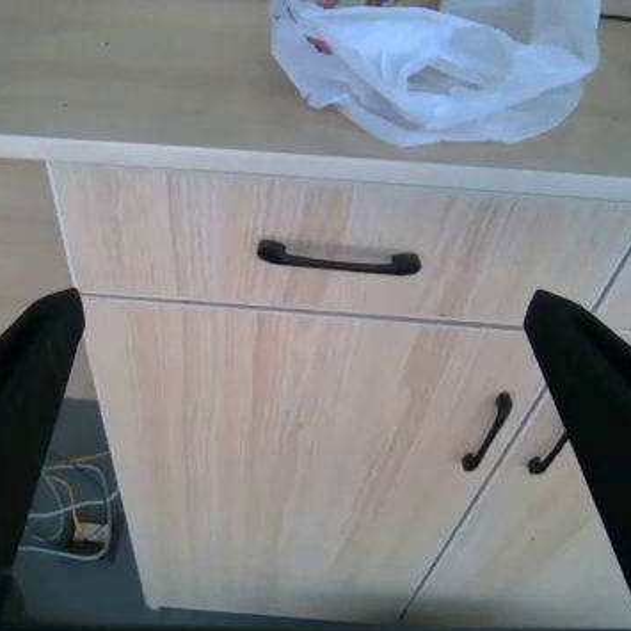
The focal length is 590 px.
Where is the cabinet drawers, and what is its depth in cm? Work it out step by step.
Position in the image: (196, 231)
Endpoints: (62, 228), (615, 267)
Span in pixels = sqrt((615 - 62)**2 + (267 - 228)**2) = 554 px
Real span ~ 43.9 cm
Distance = focal length * real span / span in pixels = 590 * 43.9 / 554 = 46.8 cm
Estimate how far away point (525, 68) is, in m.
0.39
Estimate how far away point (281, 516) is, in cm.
77.7
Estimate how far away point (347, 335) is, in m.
0.53
